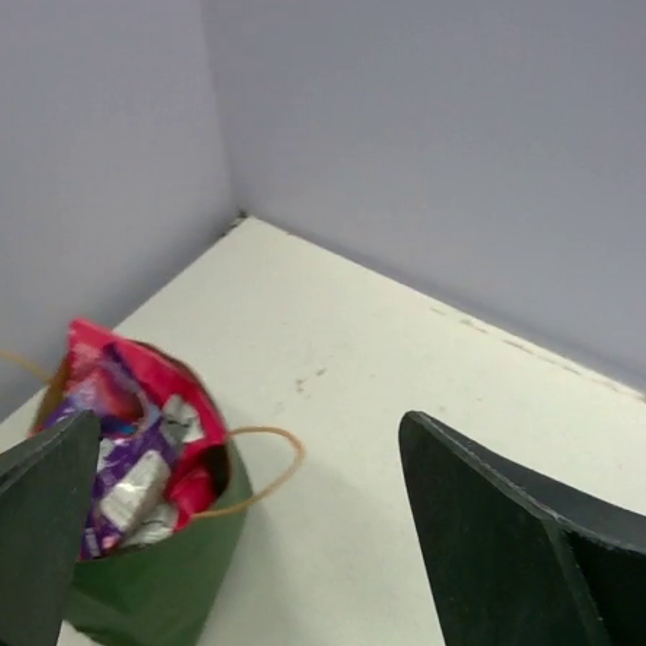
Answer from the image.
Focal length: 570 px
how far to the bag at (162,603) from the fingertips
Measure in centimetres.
The bag at (162,603) is 37.1 cm away.
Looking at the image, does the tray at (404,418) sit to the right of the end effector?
I can't see the tray here.
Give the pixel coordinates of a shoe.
I can't see the shoe here.
